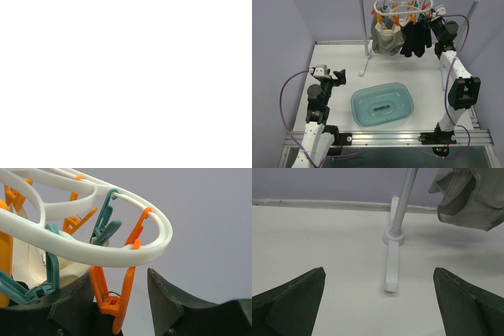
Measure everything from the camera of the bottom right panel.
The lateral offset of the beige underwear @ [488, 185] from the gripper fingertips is 189 mm to the right.
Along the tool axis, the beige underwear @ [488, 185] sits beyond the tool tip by 232 mm.
